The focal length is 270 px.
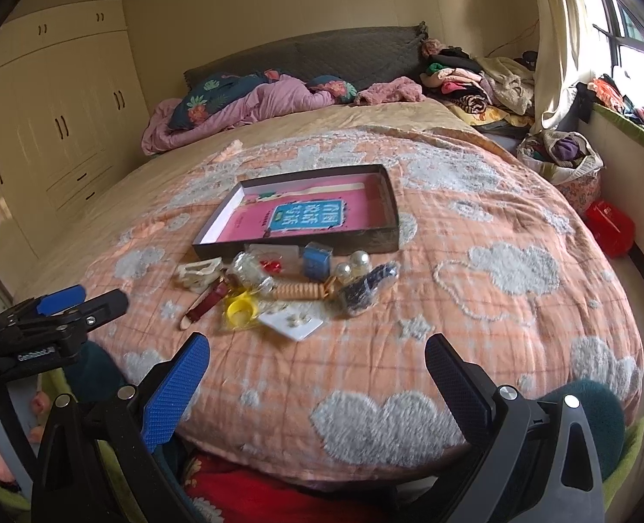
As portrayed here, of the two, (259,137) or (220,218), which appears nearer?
(220,218)

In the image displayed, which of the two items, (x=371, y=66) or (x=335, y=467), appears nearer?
(x=335, y=467)

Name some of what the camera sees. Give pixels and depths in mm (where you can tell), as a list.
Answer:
- red-strapped watch (205, 304): 309 mm
- shallow dark box (385, 237): 328 mm
- small blue box (317, 260): 308 mm
- orange spiral tie (302, 290)
- white earring card (294, 321): 273 mm
- red container (610, 227)

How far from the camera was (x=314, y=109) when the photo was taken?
143.4 centimetres

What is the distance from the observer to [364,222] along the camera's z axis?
1.315 feet

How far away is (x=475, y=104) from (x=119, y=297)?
1.81 metres

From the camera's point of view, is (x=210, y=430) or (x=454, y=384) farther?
(x=210, y=430)

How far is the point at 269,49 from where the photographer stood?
1.65m

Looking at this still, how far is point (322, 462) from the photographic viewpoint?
211mm

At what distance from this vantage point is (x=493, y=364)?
0.21 meters

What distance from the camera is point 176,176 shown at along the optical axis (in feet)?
2.83

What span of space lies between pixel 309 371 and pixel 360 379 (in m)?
0.05

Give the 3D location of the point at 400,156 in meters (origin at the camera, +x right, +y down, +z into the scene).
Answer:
(0.197, -0.261, 0.607)

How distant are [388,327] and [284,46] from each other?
230.7 centimetres

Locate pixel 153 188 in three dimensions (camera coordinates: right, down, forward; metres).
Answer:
(-0.642, -0.279, 0.836)

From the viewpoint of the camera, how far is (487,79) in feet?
3.80

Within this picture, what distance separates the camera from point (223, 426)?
234 millimetres

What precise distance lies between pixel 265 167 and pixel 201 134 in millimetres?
1125
